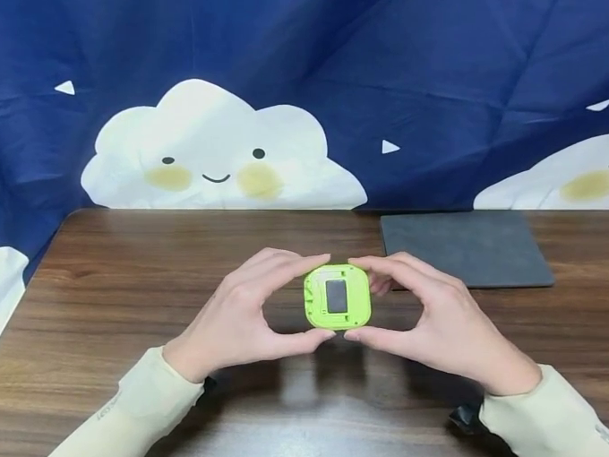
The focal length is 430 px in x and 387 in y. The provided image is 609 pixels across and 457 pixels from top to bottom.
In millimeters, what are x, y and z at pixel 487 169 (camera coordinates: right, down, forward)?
(250, -88, 614)

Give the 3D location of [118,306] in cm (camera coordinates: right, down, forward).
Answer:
(-27.4, 12.7, 60.7)

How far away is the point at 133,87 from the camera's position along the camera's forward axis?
22.06 inches

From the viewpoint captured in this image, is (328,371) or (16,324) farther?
(16,324)

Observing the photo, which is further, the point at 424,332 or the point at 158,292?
the point at 158,292

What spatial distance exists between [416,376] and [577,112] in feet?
1.241

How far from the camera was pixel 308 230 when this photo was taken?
2.346ft

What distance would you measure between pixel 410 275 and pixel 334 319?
8.2cm

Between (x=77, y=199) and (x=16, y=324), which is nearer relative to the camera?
(x=16, y=324)

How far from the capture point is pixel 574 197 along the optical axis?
69.0 cm

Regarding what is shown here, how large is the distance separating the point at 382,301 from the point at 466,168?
27.2cm

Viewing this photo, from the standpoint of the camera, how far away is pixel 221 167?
26.68 inches

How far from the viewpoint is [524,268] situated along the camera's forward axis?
60.2cm

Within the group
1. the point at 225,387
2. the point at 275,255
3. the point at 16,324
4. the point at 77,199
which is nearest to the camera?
the point at 275,255

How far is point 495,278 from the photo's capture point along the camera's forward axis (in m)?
0.594

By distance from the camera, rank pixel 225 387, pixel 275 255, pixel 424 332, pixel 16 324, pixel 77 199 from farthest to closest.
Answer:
pixel 77 199
pixel 16 324
pixel 225 387
pixel 275 255
pixel 424 332

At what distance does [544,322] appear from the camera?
0.564 metres

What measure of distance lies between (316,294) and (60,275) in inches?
18.72

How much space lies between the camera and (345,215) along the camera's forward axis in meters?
0.736

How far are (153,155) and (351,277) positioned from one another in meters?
0.412

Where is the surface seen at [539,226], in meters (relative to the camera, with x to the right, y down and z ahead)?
(0.361, -0.001, 0.685)

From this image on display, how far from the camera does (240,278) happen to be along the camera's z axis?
39.0 centimetres

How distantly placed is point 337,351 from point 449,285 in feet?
0.706
